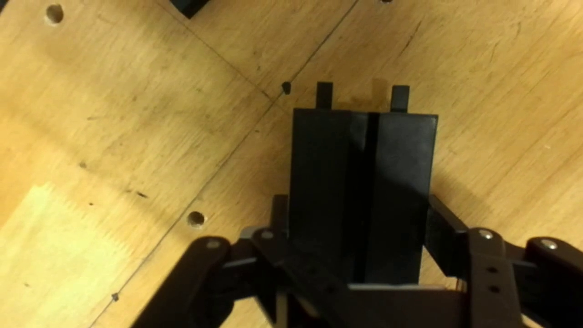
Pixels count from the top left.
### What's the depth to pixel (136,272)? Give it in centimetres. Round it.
About 20 centimetres

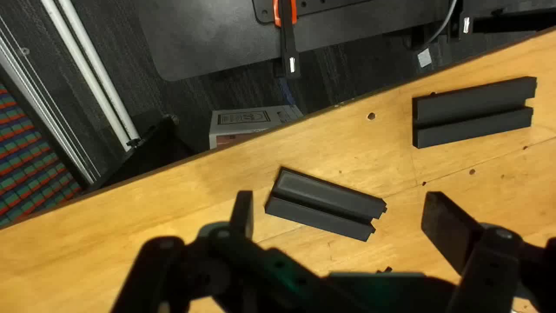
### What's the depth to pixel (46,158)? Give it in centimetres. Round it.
About 109 centimetres

